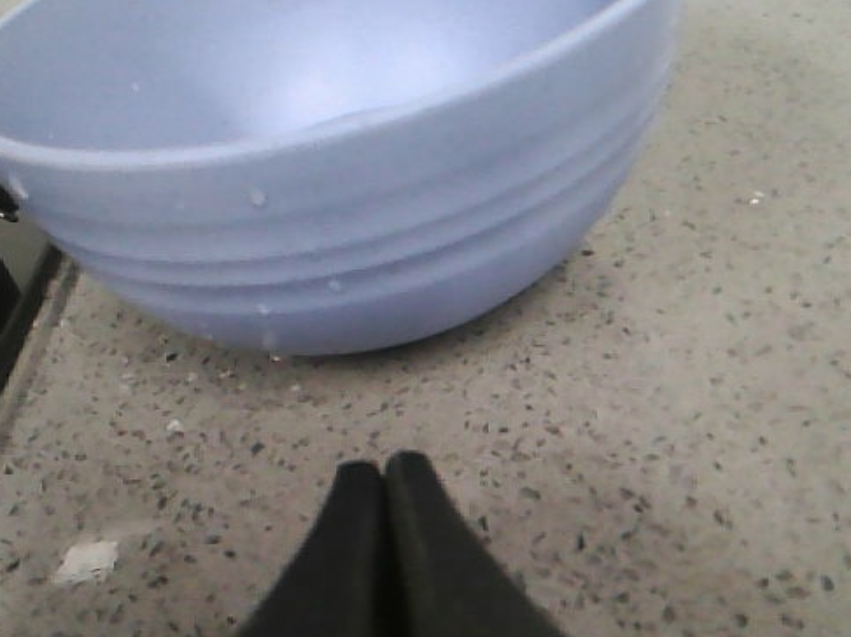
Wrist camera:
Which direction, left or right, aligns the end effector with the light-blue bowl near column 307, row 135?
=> Left!
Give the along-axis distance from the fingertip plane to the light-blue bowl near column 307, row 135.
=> Close to 20 mm.
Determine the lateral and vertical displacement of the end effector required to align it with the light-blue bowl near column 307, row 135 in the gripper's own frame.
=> Move 11 mm left and 49 mm up.
